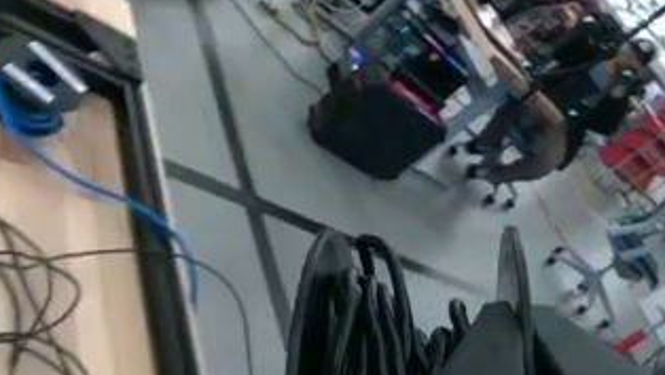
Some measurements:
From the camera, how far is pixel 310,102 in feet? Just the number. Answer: 10.1
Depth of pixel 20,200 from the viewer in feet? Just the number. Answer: 1.7
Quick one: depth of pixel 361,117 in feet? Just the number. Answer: 9.4
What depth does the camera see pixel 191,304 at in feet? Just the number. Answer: 1.8
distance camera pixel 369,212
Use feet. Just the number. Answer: 9.3
